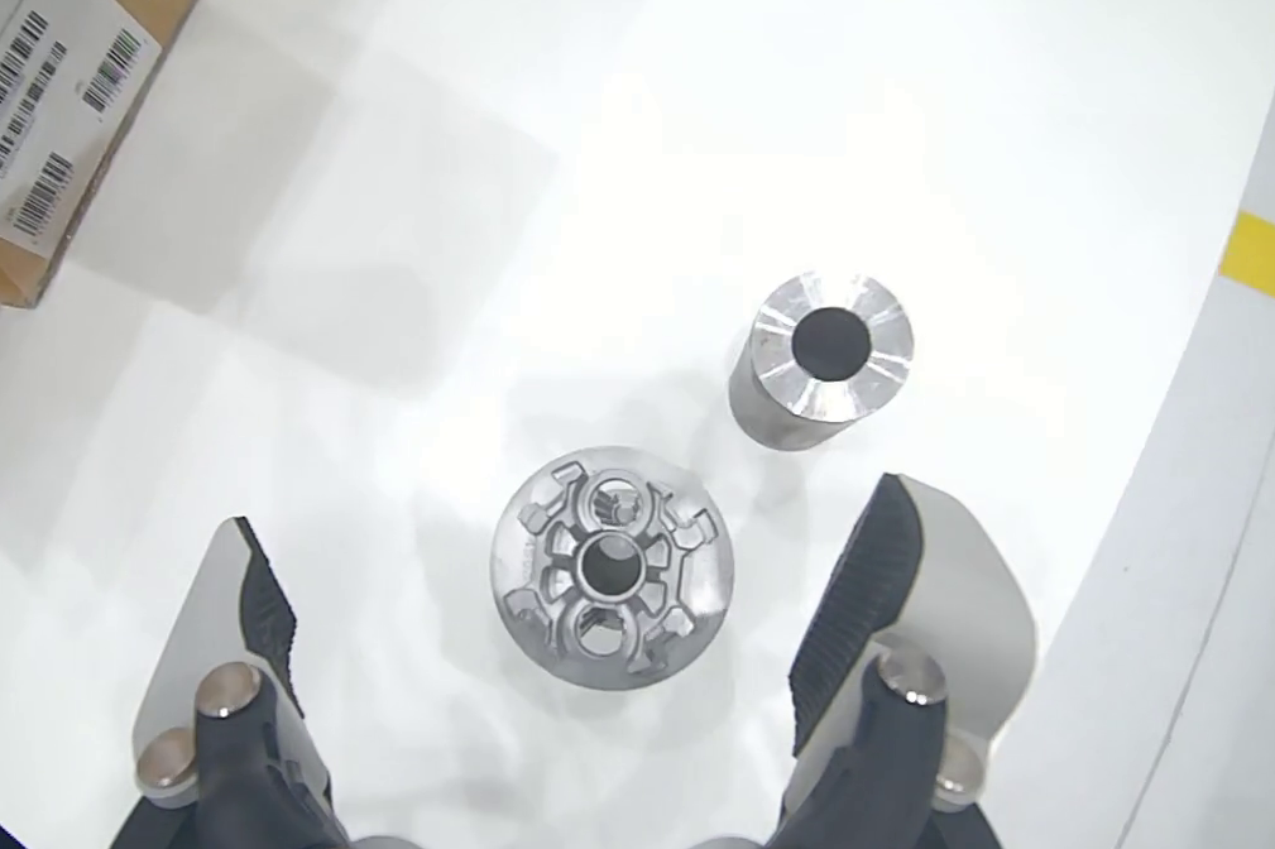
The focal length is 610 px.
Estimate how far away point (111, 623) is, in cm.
22.4
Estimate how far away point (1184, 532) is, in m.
0.694
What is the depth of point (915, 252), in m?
0.187
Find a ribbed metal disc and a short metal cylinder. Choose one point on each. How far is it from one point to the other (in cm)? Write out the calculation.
Ribbed metal disc: pixel (610, 580), depth ≈ 14.0 cm
Short metal cylinder: pixel (832, 360), depth ≈ 14.4 cm
Difference in the image plane ≈ 7.4 cm
Depth difference = 14.4 - 14.0 = 0.4 cm
Total distance = sqrt(difference in the image plane^2 + depth difference^2) = sqrt(7.4^2 + 0.4^2) = 7.4 cm
